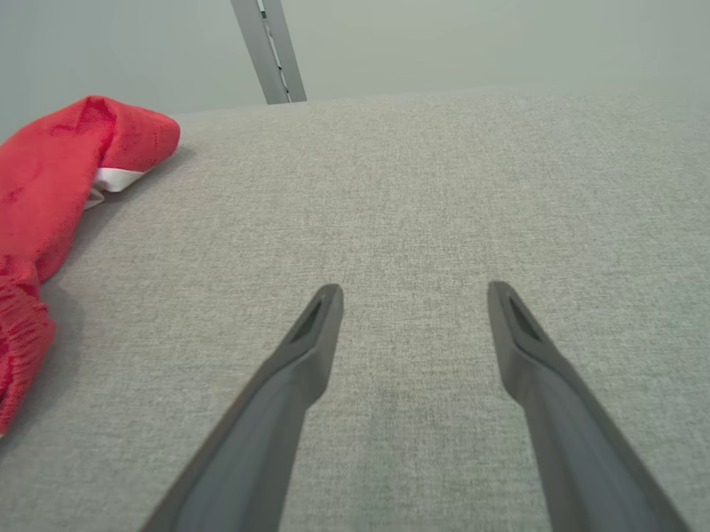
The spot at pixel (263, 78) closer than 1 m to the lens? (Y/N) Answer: Y
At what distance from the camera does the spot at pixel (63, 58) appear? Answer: roughly 0.671 m
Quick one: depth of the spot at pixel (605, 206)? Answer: roughly 0.184 m
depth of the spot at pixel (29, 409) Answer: roughly 0.164 m
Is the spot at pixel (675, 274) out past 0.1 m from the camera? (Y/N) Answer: Y
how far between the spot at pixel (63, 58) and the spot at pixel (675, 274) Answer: roughly 0.909 m
